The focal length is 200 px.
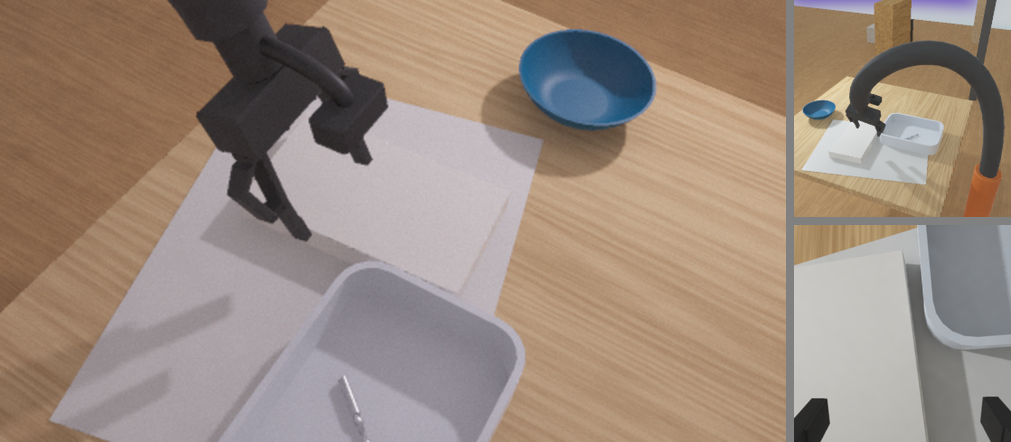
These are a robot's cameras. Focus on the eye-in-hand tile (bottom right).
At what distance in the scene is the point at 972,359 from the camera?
180mm

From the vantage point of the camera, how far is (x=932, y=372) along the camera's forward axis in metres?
0.183

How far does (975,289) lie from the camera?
0.185 meters

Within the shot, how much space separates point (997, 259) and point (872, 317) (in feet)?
0.424

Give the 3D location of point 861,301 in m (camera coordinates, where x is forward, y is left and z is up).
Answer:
(0.172, 0.035, 0.027)

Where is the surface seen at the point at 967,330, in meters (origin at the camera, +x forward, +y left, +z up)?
(0.181, -0.058, 0.003)

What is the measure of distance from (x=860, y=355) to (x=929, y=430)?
0.290 feet

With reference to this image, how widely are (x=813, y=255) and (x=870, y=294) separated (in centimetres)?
9.4

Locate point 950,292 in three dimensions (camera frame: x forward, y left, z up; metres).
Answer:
(0.187, -0.045, 0.039)

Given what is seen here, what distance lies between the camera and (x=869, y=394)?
161mm

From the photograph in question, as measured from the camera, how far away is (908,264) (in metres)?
0.199

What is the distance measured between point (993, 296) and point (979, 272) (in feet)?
0.088

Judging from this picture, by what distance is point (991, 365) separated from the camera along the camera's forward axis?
0.177 metres

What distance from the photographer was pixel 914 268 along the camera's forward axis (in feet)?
0.650

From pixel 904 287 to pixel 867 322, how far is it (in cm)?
4.3

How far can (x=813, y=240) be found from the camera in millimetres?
218

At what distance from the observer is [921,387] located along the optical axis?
0.182 m
